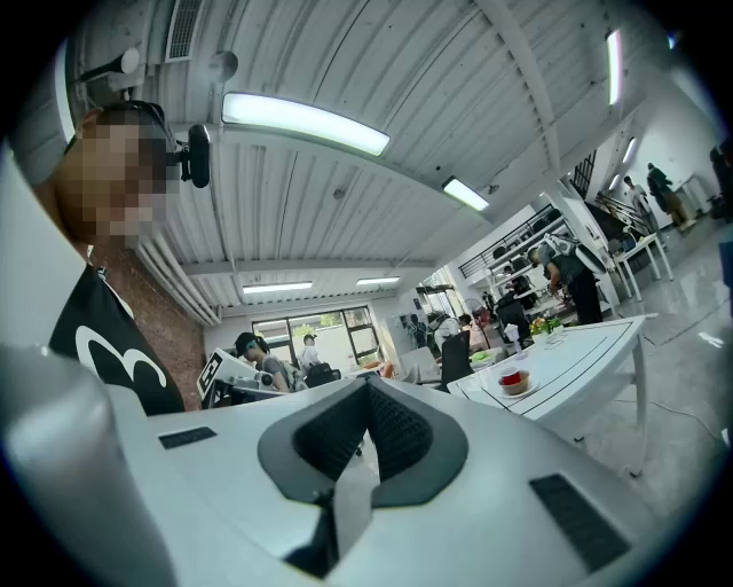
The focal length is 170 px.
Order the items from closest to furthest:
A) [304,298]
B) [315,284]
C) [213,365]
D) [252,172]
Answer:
[213,365]
[252,172]
[315,284]
[304,298]

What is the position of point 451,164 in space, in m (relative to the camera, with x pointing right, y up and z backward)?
(1.151, 1.729, -1.856)

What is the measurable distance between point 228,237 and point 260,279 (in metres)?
1.20

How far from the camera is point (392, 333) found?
15.331 feet

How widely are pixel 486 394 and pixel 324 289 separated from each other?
409.2 centimetres

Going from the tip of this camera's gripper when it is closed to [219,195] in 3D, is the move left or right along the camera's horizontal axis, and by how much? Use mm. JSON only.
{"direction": "left", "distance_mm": 1503}

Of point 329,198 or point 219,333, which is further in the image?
point 219,333

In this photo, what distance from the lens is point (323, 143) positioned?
1154mm

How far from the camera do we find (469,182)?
2.19 m

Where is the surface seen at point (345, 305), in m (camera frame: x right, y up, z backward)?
(-0.603, -0.352, -5.010)

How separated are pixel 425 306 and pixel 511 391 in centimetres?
486.7

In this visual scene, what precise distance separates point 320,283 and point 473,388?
3703mm

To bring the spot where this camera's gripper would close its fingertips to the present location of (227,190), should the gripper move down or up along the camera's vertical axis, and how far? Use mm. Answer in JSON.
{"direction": "up", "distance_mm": 1114}

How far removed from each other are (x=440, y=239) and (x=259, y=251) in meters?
3.62

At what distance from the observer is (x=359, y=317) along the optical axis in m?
5.03

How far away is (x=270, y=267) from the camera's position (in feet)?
8.42

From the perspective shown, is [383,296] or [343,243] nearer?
[343,243]

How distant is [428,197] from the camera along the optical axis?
240.0 cm

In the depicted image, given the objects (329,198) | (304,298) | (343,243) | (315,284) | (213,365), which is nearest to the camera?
(213,365)

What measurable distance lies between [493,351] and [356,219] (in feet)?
10.89

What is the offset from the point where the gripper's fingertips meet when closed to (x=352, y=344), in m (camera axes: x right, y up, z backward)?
(-0.367, -1.338, -4.480)

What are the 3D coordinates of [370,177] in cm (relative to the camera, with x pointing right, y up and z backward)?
(5.5, 138.4, -182.7)

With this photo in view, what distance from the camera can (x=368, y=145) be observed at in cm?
116.3

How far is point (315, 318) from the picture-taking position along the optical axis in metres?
4.56

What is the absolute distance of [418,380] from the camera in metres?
1.69

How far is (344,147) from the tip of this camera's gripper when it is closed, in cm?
181.6

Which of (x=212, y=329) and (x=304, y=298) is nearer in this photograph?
(x=212, y=329)
